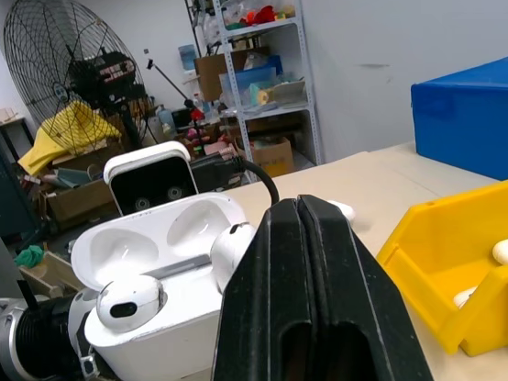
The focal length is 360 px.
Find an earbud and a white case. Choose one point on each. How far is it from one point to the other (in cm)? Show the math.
Earbud: at (132, 300), depth ~ 10.4 cm
White case: at (171, 347), depth ~ 11.0 cm
Gap across the image ~ 1.9 cm
Depth gap = 11.0 - 10.4 = 0.6 cm
Distance = sqrt(gap across the image**2 + depth gap**2) = sqrt(1.9**2 + 0.6**2) = 2.0 cm
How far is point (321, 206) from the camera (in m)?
0.085
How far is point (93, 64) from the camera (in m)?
1.183
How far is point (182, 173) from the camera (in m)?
0.197
